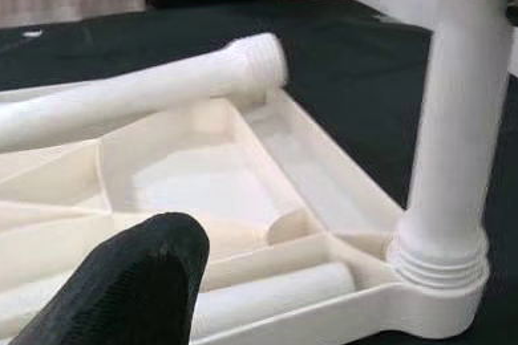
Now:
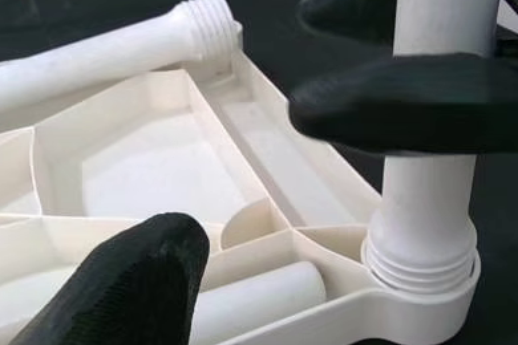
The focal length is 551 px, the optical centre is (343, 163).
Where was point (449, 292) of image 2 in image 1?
[461, 288]
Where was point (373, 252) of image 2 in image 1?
[397, 252]
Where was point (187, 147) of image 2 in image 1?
[230, 165]
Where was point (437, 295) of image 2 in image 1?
[451, 290]
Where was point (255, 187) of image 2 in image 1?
[292, 199]
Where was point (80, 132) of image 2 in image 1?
[137, 146]
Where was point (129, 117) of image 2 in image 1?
[178, 136]
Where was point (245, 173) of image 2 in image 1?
[283, 186]
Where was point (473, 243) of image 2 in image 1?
[484, 249]
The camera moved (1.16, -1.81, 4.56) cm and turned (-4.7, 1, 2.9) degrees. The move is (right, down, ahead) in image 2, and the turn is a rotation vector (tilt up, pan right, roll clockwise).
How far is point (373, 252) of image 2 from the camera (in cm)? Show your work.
In image 1: (397, 252)
Lens distortion: small
With the camera's turn undone = (397, 252) rotated by (4.7, -1, -2.9) degrees = (390, 203)
Shift in y = 203 - 252 = -49 px
Pixels from centre = 203 - 163 = 40 px
Depth = (focal length × move down - pixels from centre × move ahead) / shift = (551 × (-1.81) - 40 × 4.56) / (-49) = (-997.31 - 182.4) / (-49) = -1179.71 / (-49) = 24.1 cm
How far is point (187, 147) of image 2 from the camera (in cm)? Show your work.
In image 1: (230, 165)
Lens distortion: small
With the camera's turn undone = (230, 165) rotated by (4.7, -1, -2.9) degrees = (219, 126)
Shift in x = 219 - 187 = 32 px
Pixels from centre = 219 - 343 = -124 px
Depth = (focal length × move right - pixels from centre × move ahead) / shift = (551 × 1.16 - (-124) × 4.56) / 32 = (639.16 - (-565.44)) / 32 = 1204.6 / 32 = 37.6 cm
